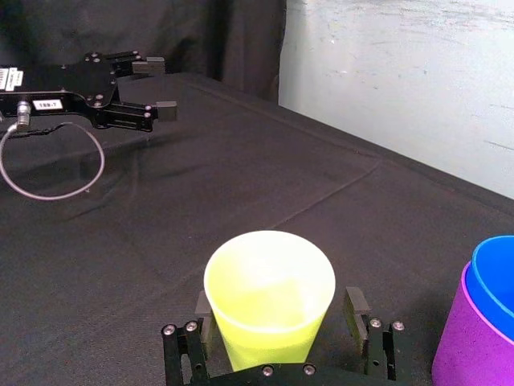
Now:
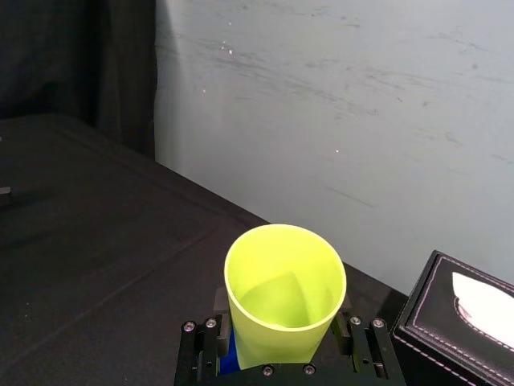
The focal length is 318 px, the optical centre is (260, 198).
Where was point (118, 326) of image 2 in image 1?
hidden
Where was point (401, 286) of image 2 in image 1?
out of view
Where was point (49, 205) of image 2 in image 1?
[194, 143]
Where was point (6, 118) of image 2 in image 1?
[147, 76]
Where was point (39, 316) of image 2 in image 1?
[202, 239]
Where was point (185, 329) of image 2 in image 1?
on the gripper
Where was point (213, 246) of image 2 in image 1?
[374, 188]
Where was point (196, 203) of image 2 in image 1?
[343, 146]
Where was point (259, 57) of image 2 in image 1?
out of view
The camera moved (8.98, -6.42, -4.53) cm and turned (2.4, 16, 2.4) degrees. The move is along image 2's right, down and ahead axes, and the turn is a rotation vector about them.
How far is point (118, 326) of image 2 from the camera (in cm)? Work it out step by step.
Match in image 1: hidden, so can't triangulate
Depth ≈ 31.6 cm
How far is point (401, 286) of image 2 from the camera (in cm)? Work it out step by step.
Match in image 1: out of view, so can't triangulate
Depth ≈ 68.5 cm
